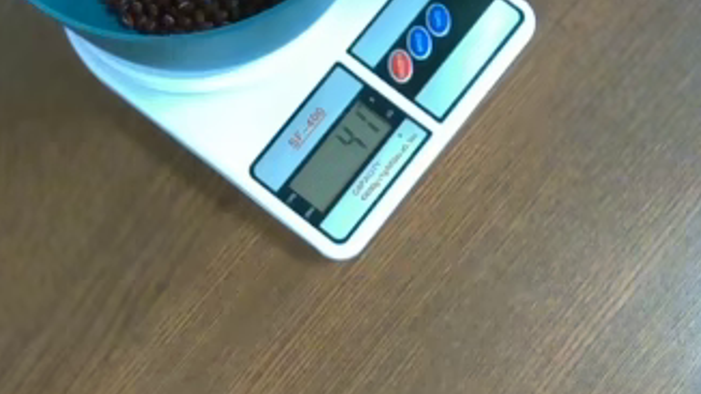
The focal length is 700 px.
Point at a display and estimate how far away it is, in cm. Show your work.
Position in the image: (362, 132)
Edge pixels: (306, 199), (377, 112)
Apparent span = √((377 − 306)² + (199 − 112)²) = 112 px
Physical span ≈ 5.2 cm
Distance = focal length × physical span / apparent span = 700 × 5.2 / 112 = 32.5 cm
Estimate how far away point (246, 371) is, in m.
0.323
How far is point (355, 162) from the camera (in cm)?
32.0
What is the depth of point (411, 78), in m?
0.324
